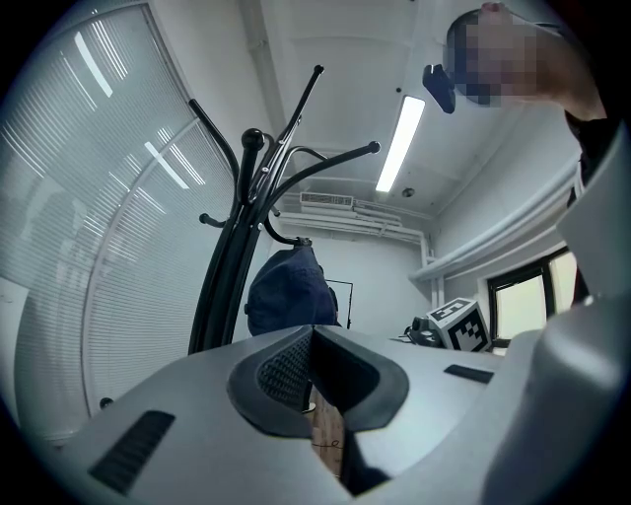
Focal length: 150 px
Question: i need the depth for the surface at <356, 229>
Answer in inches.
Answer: 100.4 inches

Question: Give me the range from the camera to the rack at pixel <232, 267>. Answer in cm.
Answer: 16.8 centimetres

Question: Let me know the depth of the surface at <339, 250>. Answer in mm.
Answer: 2663 millimetres

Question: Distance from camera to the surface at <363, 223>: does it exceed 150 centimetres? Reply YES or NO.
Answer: YES

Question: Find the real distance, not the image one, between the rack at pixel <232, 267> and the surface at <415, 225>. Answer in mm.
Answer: 3179 millimetres

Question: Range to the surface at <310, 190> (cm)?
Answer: 271.7 centimetres

